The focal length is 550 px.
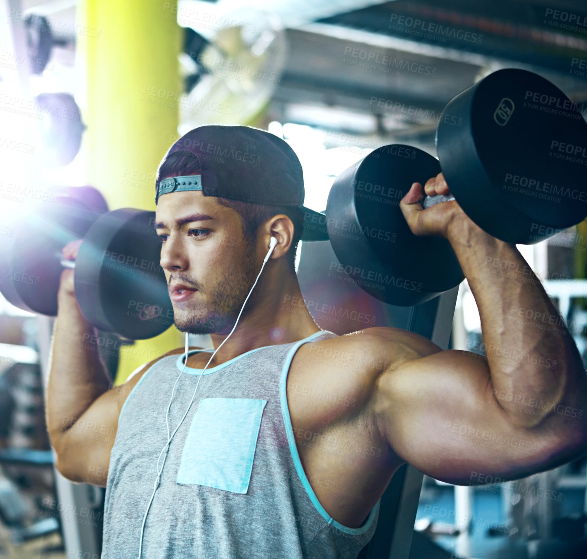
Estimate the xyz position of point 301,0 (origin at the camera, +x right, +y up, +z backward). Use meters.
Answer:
(0.04, 1.33, -2.60)

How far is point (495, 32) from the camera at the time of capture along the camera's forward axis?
10.5ft

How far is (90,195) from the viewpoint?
149 cm

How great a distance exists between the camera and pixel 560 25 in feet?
9.25

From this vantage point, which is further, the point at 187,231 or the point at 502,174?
the point at 187,231

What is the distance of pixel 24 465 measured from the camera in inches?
105

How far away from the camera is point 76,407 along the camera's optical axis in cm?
133

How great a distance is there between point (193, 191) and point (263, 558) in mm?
686

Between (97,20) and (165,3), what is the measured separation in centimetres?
21

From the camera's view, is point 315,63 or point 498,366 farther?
point 315,63

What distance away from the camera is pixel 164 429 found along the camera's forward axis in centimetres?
108

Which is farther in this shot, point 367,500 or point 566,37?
point 566,37

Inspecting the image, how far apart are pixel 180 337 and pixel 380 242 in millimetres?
892

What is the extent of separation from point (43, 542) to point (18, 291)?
1384 mm

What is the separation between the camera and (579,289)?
3115 millimetres

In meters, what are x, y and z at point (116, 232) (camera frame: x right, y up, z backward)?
(-0.40, 0.11, -1.24)

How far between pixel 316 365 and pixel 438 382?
23 centimetres

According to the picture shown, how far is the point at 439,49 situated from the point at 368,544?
3.38 m

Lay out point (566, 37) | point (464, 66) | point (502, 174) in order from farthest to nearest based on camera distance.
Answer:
point (464, 66)
point (566, 37)
point (502, 174)

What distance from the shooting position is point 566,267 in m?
4.46

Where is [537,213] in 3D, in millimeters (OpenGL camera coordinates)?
(319, 87, -713)

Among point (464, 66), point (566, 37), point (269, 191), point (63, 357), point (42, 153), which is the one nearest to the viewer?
point (269, 191)

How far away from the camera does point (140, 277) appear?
51.1 inches
